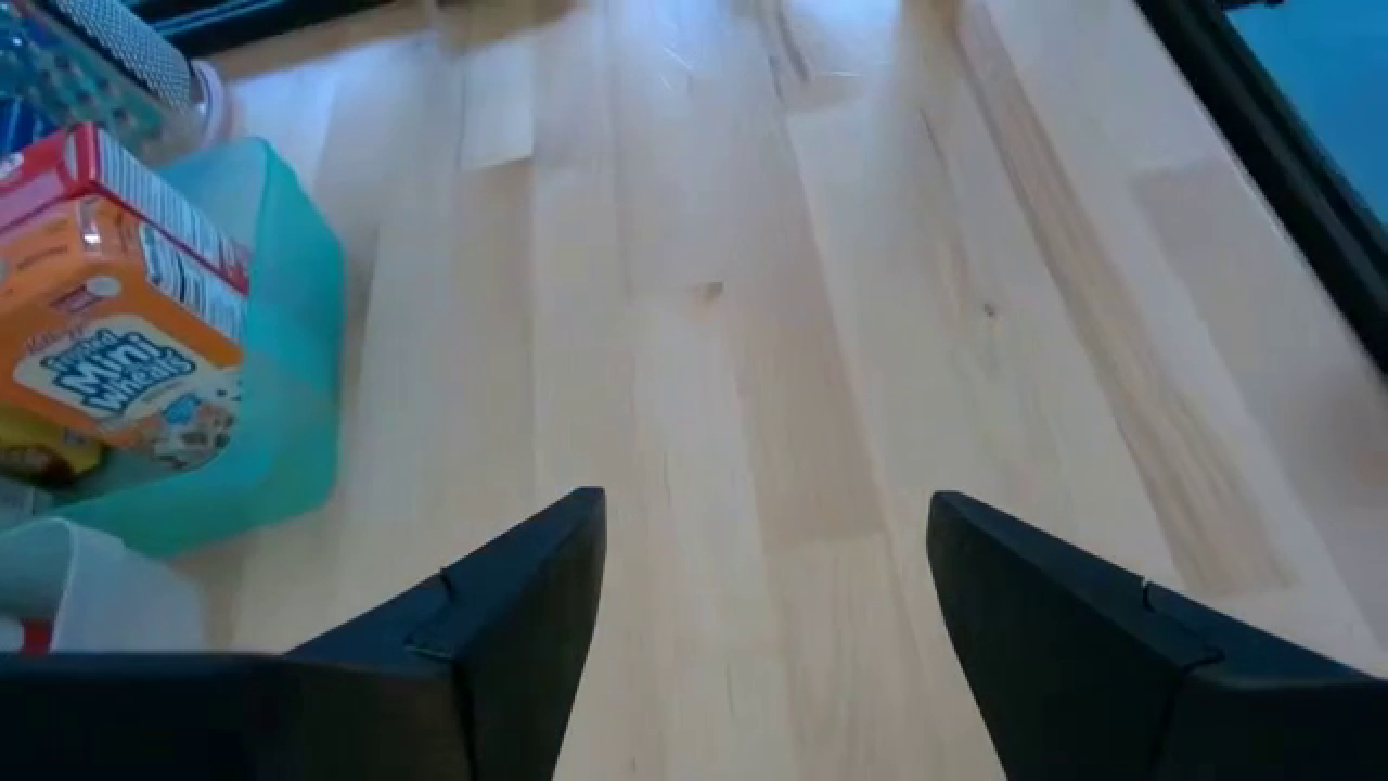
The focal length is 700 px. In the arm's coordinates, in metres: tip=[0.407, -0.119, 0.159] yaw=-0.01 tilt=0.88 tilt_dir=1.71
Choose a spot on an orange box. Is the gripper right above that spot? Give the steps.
Orange box: at (122, 317)
Where the gripper would land: (817, 676)
Error right in the image ≈ -0.239 m
Error up in the image ≈ 0.118 m
Image right, in the arm's axes = (cos(yaw), sin(yaw)) = (cos(-0.01), sin(-0.01)) = (1.000, -0.010)
Image up, in the arm's axes = (-sin(yaw), cos(yaw)) = (0.010, 1.000)
Move = error right × image right + error up × image up = -0.239 × (1.000, -0.010) + 0.118 × (0.010, 1.000) = (-0.238, 0.120) m
Goal = tip + move = (0.407, -0.119) + (-0.238, 0.120) = (0.169, 0.001) m
Distance to move = √((-0.238)² + 0.120²) = 0.267 m
Lined up (within 0.02 m)? 0.267 ≥ 0.02, so no
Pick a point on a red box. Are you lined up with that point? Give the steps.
Red box: at (74, 163)
Where the gripper would land: (817, 676)
Error right in the image ≈ -0.259 m
Error up in the image ≈ 0.173 m
Image right, in the arm's axes = (cos(yaw), sin(yaw)) = (cos(-0.01), sin(-0.01)) = (1.000, -0.010)
Image up, in the arm's axes = (-sin(yaw), cos(yaw)) = (0.010, 1.000)
Move = error right × image right + error up × image up = -0.259 × (1.000, -0.010) + 0.173 × (0.010, 1.000) = (-0.257, 0.176) m
Goal = tip + move = (0.407, -0.119) + (-0.257, 0.176) = (0.150, 0.057) m
Distance to move = √((-0.257)² + 0.176²) = 0.311 m
Lined up (within 0.02 m)? 0.311 ≥ 0.02, so no
